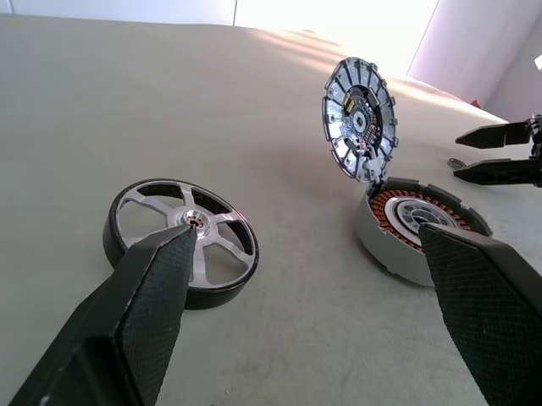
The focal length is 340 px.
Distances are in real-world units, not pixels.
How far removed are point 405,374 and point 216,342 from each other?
0.324 ft

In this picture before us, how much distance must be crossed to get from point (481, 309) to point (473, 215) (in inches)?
7.95

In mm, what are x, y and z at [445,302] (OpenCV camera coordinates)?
(46, 25, 88)

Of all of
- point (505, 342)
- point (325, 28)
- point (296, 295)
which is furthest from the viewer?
point (325, 28)

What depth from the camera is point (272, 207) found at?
0.825 ft

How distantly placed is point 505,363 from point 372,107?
21.6cm

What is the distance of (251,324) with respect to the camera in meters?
0.17

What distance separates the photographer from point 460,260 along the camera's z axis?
0.08m

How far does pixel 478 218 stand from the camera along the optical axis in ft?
0.80

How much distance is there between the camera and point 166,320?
0.08m

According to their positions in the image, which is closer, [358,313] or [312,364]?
[312,364]

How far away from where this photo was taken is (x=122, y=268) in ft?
0.23

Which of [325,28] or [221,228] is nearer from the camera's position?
[221,228]

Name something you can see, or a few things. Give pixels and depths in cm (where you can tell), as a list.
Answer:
- housing [391, 252]: 21.0 cm
- rotor [200, 264]

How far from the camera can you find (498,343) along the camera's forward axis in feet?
0.22

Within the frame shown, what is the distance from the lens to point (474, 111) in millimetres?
646

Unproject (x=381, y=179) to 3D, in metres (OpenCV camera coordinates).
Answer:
(0.084, -0.021, 0.253)

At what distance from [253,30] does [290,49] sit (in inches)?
5.97
